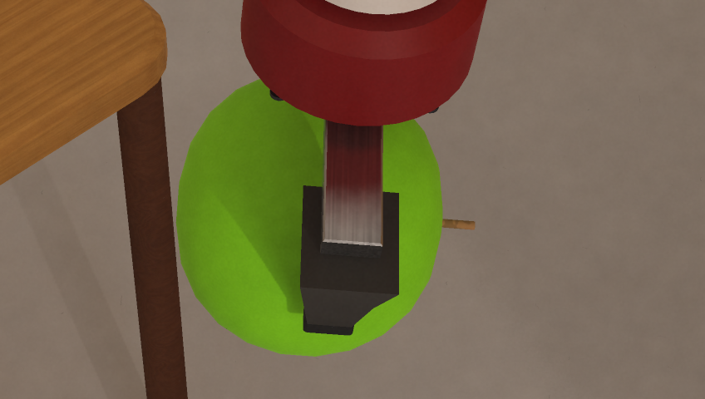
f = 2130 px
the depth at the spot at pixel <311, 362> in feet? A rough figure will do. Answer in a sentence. Its depth is about 5 feet.
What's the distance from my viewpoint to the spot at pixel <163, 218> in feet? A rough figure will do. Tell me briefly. 4 feet, roughly.
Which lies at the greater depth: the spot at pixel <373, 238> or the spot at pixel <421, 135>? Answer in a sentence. The spot at pixel <421, 135> sits farther back.
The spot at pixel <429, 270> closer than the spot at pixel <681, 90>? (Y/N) Y
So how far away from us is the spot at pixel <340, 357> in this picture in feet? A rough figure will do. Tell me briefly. Somewhere near 5 feet.
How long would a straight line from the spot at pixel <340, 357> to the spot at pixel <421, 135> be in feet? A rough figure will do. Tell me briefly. Roughly 3 feet.
